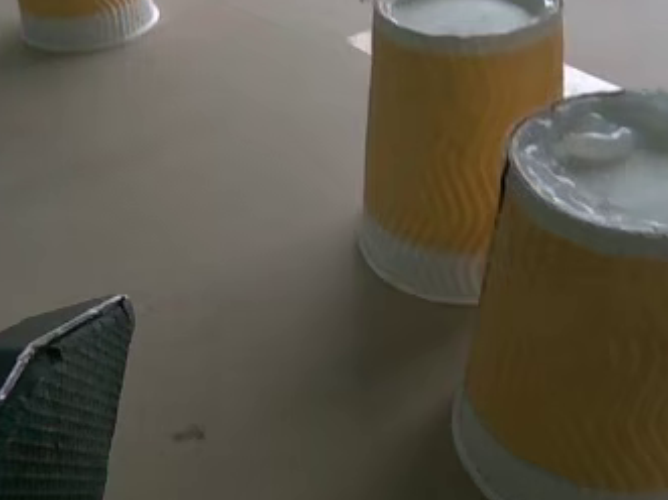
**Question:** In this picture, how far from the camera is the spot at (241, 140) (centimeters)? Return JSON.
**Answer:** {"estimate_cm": 33.8}

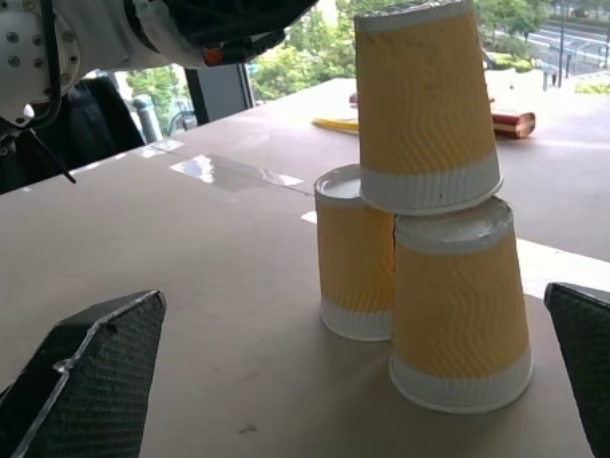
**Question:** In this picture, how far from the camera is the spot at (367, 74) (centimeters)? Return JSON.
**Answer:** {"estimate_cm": 21.9}

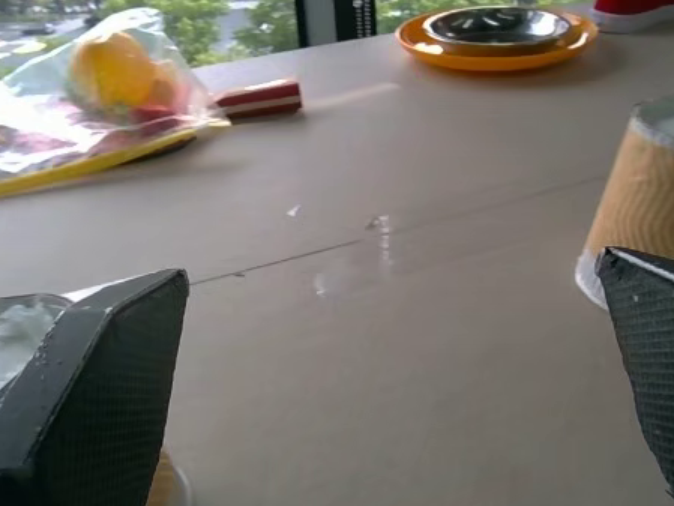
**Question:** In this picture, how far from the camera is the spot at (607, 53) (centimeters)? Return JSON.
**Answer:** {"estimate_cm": 56.8}

